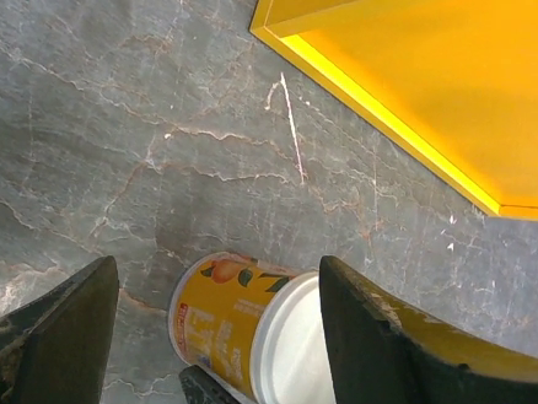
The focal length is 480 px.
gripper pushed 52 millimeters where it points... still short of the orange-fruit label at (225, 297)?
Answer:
no
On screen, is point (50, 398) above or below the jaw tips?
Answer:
below
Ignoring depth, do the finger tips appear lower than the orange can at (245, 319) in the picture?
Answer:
no
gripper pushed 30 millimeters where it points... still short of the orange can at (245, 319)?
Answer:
no
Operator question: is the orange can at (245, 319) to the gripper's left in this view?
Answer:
no
